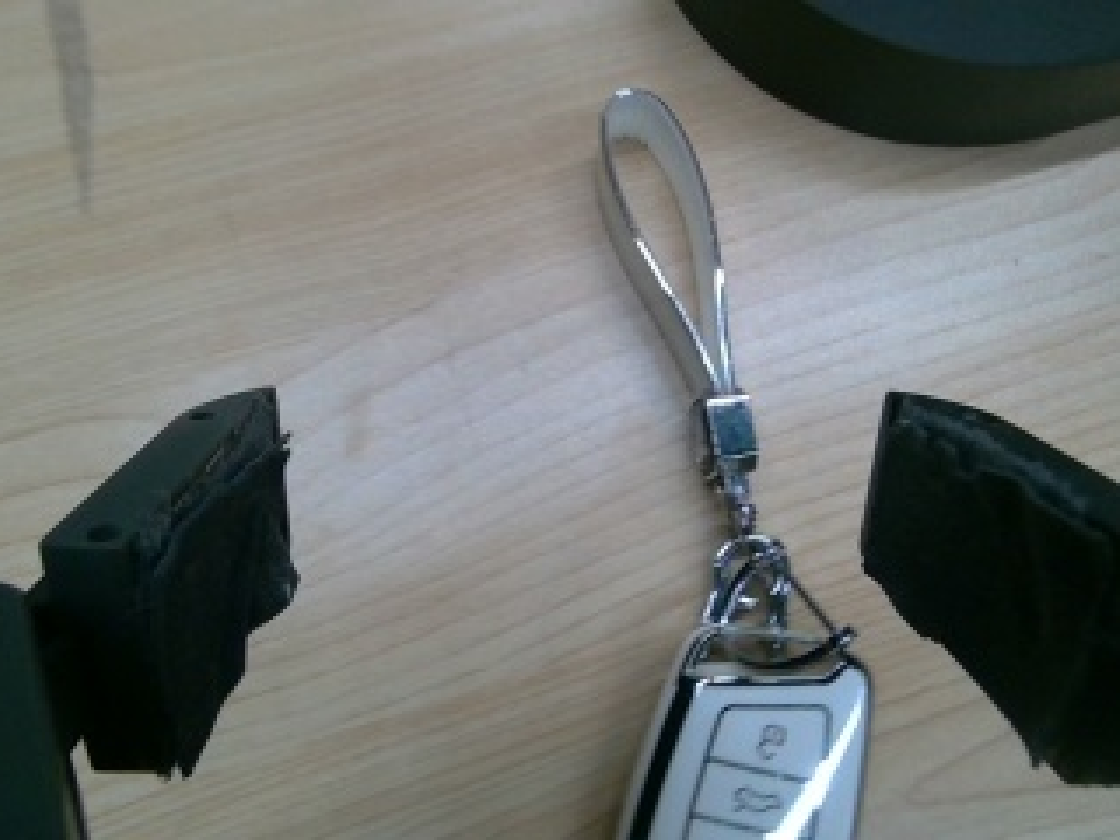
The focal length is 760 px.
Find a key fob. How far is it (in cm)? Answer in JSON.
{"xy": [750, 764], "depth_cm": 13.6}
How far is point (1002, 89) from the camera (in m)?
0.16
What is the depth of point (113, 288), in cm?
18.5
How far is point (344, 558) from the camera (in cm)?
16.7
